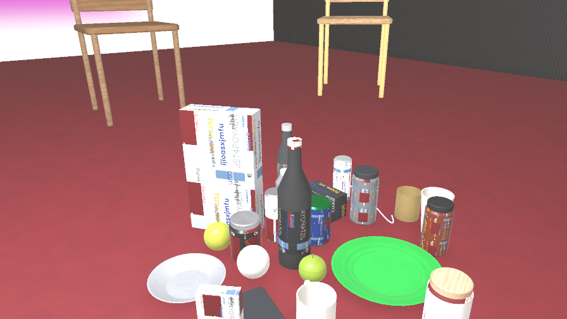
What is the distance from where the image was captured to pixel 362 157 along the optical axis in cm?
152.9

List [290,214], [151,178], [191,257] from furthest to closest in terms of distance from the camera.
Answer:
1. [151,178]
2. [191,257]
3. [290,214]

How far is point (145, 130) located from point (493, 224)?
1.500 metres

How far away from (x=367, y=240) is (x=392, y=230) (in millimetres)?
109

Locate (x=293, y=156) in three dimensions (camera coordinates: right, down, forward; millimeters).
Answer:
(22, -7, 823)

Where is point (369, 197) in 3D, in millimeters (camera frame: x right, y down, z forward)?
(225, 99, 1037)

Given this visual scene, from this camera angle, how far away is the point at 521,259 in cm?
93.0

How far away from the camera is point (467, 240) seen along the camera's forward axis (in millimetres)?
1003

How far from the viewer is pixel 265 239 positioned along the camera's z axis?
1.018 m

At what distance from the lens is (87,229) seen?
1072mm

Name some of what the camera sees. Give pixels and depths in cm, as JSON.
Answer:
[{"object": "plate", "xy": [185, 276], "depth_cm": 87.8}, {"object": "box", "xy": [222, 162], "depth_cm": 97.1}, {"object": "jar", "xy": [364, 195], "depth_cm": 103.6}]

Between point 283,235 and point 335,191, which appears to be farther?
point 335,191

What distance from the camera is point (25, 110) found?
7.390 ft

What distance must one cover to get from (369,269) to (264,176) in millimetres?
583

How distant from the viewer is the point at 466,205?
1173 mm

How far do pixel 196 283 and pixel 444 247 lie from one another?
57.4cm

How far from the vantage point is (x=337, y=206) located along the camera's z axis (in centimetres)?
108.4

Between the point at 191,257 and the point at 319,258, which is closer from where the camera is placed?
the point at 319,258
